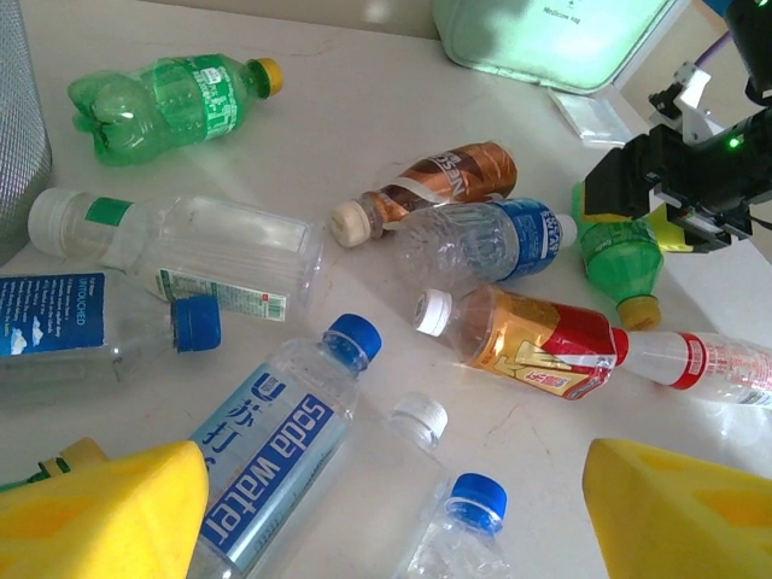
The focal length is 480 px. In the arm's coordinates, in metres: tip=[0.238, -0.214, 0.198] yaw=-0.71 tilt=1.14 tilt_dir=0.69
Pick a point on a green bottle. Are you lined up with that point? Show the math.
Green bottle: pixel (613, 250)
Where the gripper would land if lowered straight down: (265, 578)
Error right in the image: about 0.249 m
Error up in the image: about 0.244 m
Image right, in the arm's axes = (cos(yaw), sin(yaw)) = (cos(-0.71), sin(-0.71)) = (0.758, -0.652)
Image up, in the arm's axes = (-sin(yaw), cos(yaw)) = (0.652, 0.758)
Move = error right * image right + error up * image up = 0.249 * (0.758, -0.652) + 0.244 * (0.652, 0.758) = (0.348, 0.023) m
New position = tip + move = (0.238, -0.214) + (0.348, 0.023) = (0.586, -0.191) m
Distance to move = sqrt(0.348^2 + 0.023^2) = 0.349 m
Lined up (within 0.02 m)? 0.349 >= 0.02, so no
